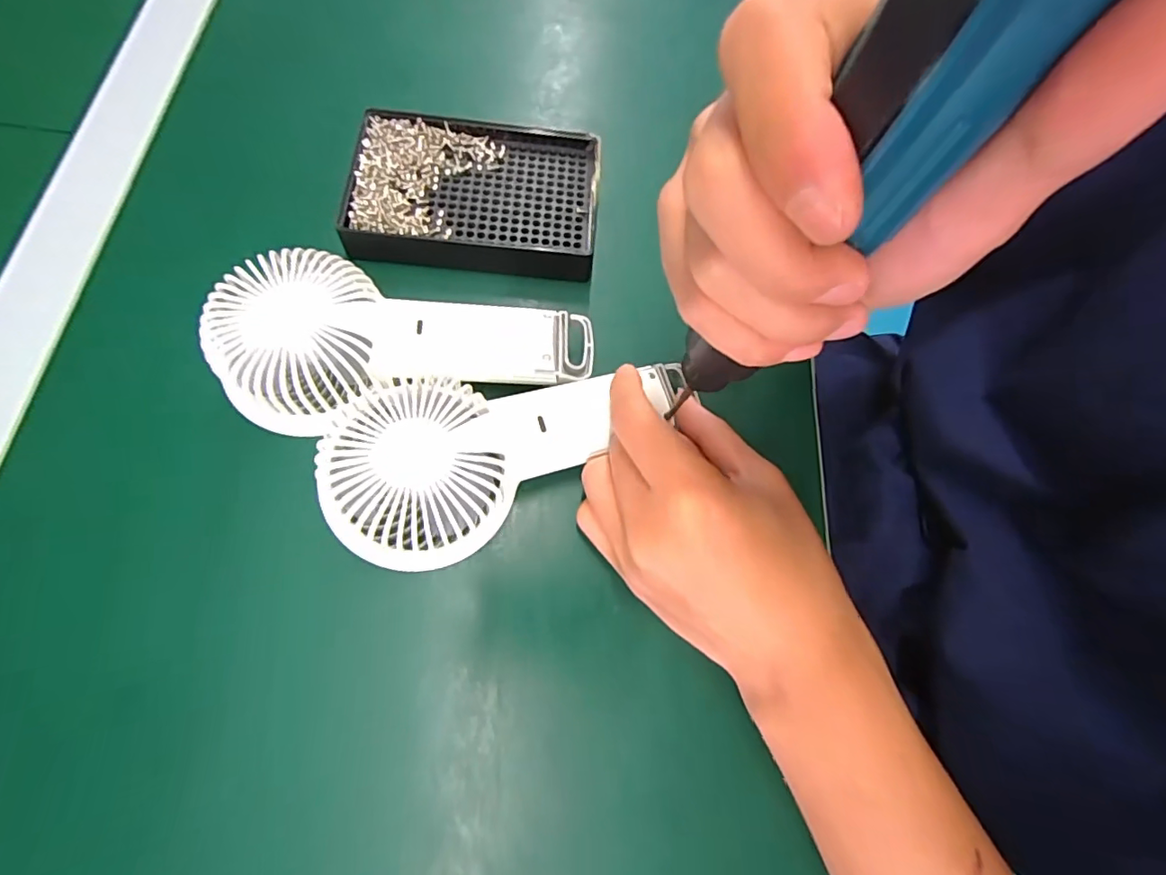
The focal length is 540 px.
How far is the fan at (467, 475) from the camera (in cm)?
24.8
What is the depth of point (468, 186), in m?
0.296
